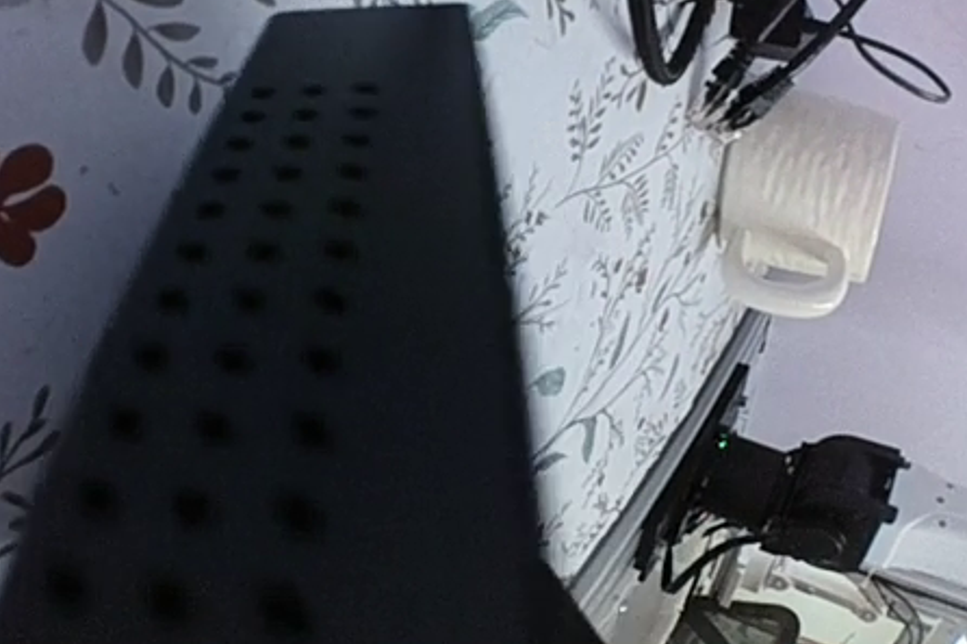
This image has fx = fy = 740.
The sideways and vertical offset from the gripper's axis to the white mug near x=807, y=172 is 20.3cm right and 3.0cm down.
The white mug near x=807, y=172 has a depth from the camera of 31.6cm.
